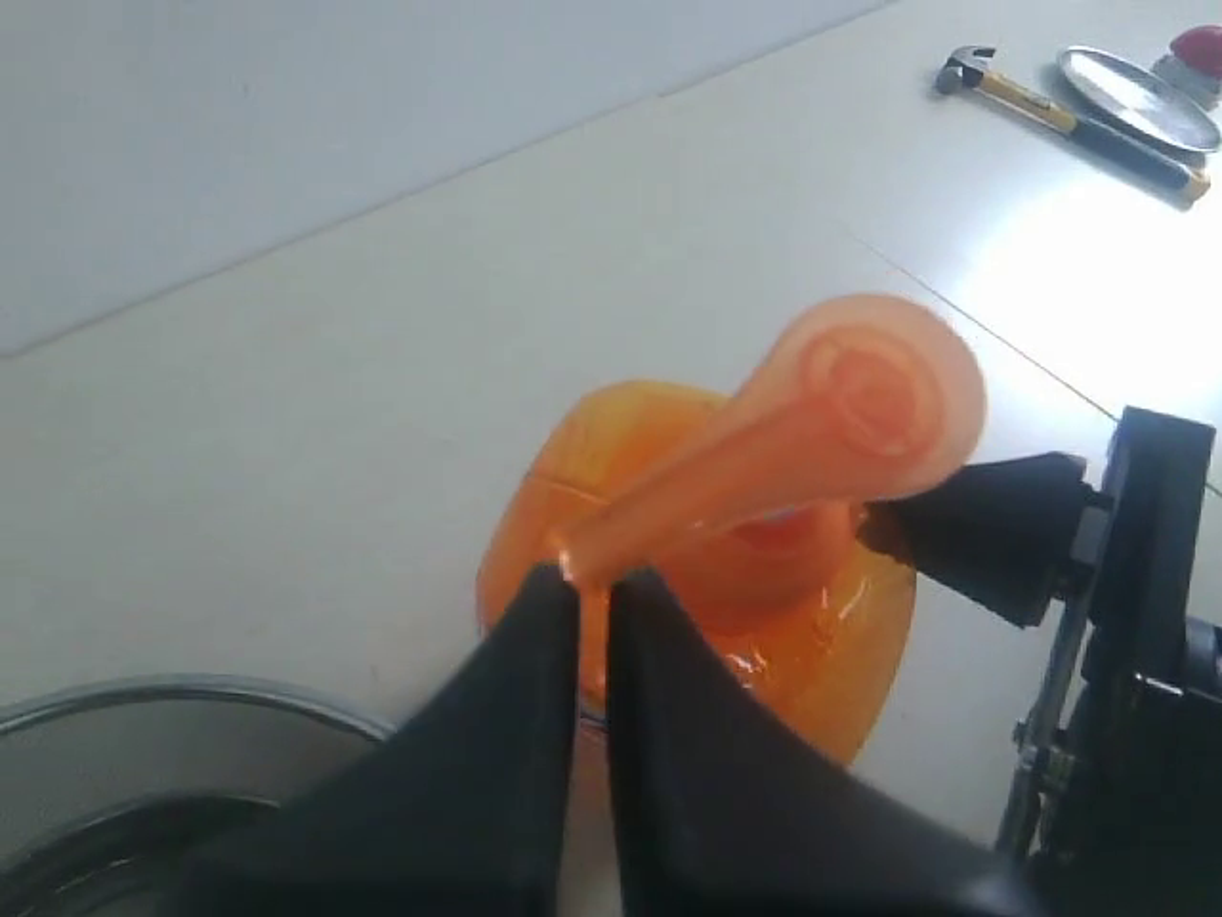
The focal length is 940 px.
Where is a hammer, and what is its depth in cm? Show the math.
Position in the image: (965, 67)
Edge pixels: (947, 61), (1207, 178)
Size in pixels = sqrt((1207 - 947)^2 + (178 - 61)^2) = 285 px
True size: about 26.0 cm
Depth = focal length * true size / size in pixels = 940 * 26.0 / 285 = 85.8 cm
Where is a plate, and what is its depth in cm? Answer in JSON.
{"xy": [1114, 85], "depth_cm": 95.6}
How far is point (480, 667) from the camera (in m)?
0.09
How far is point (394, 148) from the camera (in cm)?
52.9
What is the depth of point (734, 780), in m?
0.07
